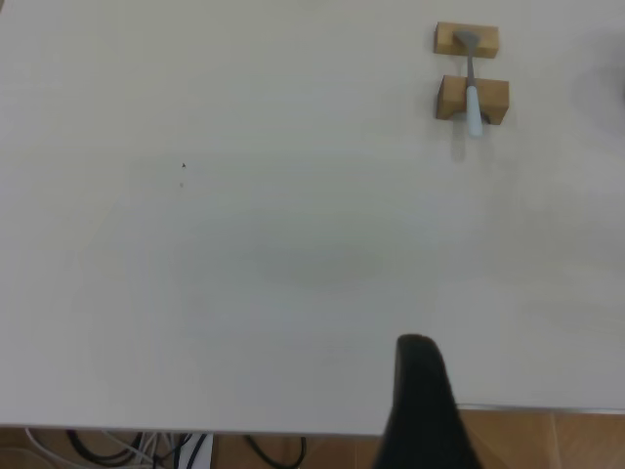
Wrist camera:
The camera sees the point at (593,385) at a depth of 18.7 inches.
The point at (473,358) sits 19.0 inches from the camera.
The spoon seen at (472,90) sits 21.5 inches from the camera.
The point at (81,152) has a depth from the camera of 22.1 inches.
